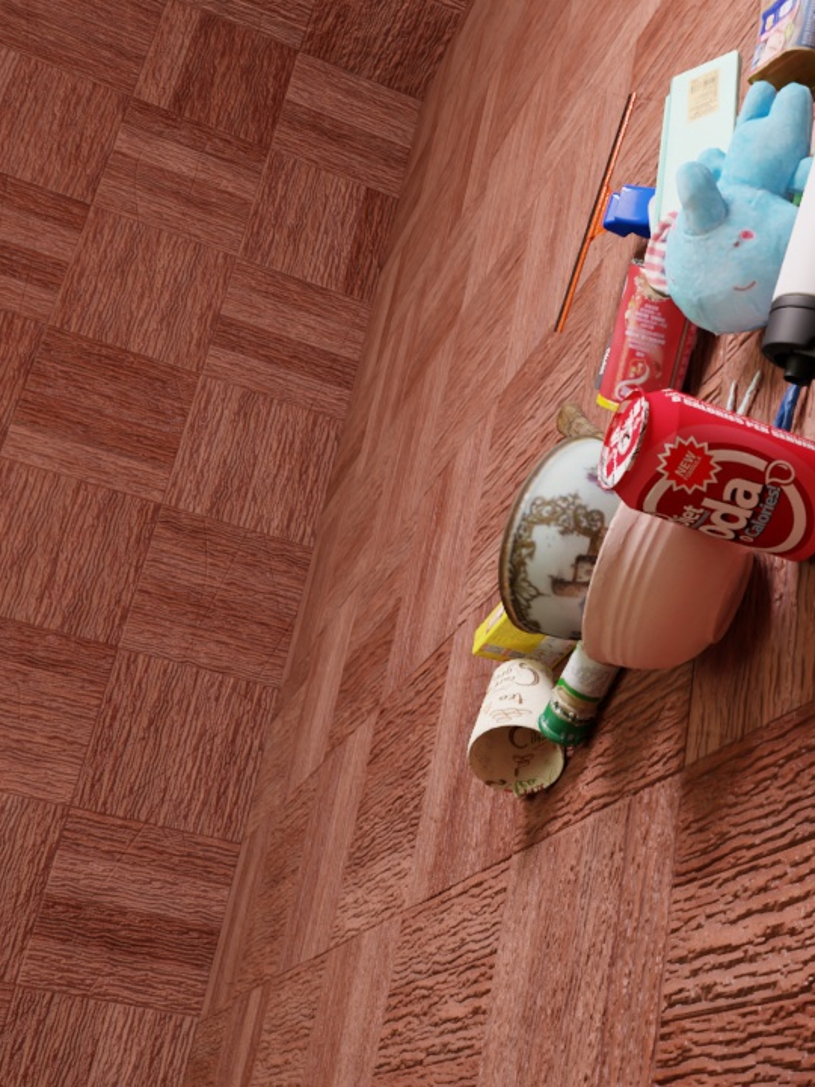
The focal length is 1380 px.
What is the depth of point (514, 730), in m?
1.165
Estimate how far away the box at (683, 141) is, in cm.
115.7
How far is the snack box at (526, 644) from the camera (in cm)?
121.1
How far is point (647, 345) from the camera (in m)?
1.109
